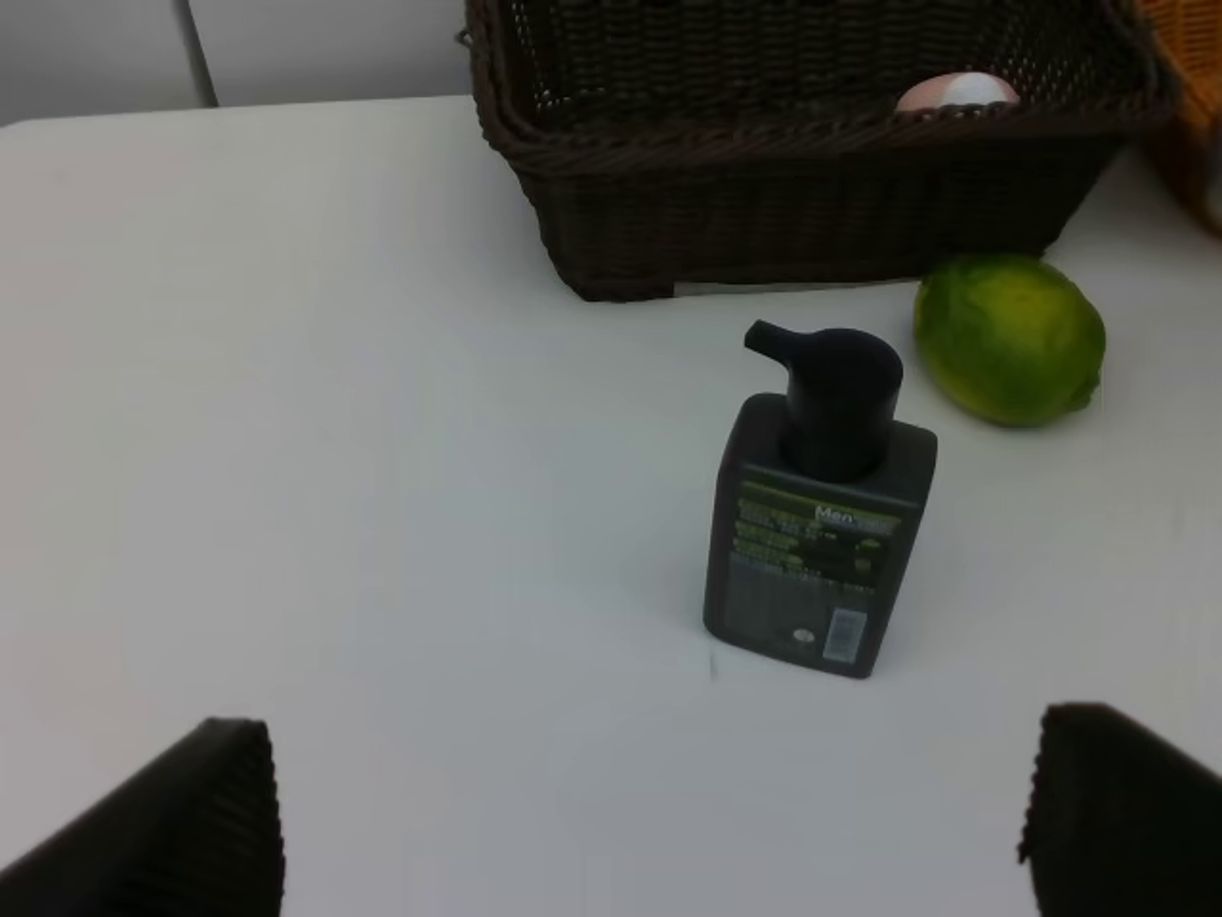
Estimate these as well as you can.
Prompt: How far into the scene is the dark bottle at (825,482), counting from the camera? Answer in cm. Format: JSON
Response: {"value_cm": 34.7}

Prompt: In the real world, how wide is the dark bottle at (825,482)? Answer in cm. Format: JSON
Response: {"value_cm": 6.1}

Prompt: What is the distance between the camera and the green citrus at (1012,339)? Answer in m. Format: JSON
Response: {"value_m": 0.460}

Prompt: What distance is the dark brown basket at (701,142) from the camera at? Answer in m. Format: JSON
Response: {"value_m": 0.457}

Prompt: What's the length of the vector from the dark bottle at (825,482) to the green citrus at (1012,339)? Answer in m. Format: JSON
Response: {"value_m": 0.157}

